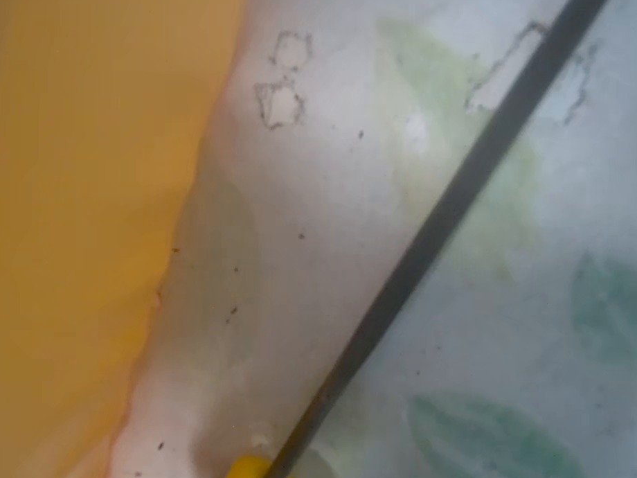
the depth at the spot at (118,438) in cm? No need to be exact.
10 cm

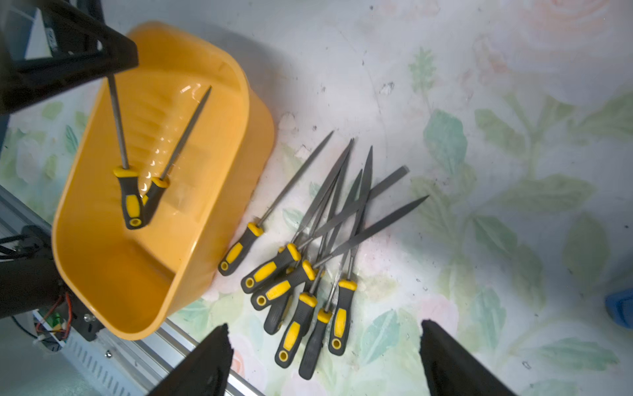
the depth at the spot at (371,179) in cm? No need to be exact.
20 cm

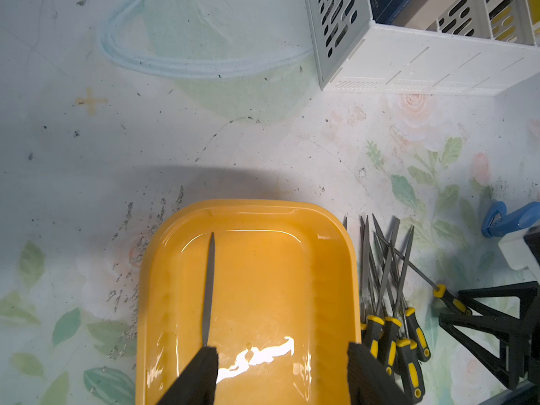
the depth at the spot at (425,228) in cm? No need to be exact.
31 cm

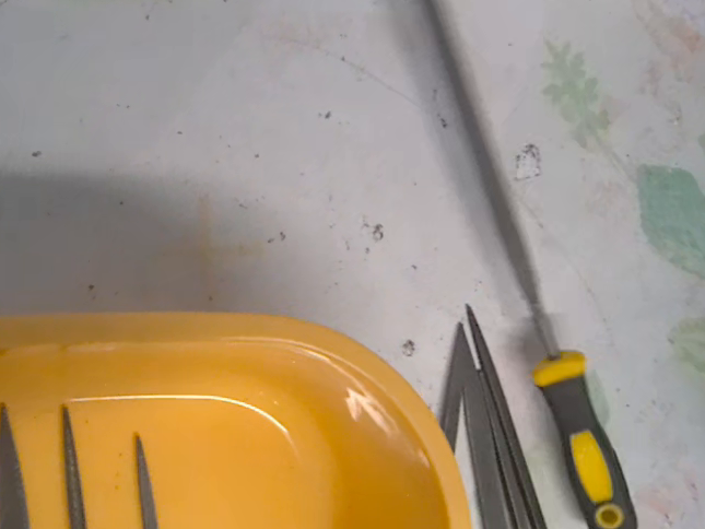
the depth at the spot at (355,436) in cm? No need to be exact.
19 cm

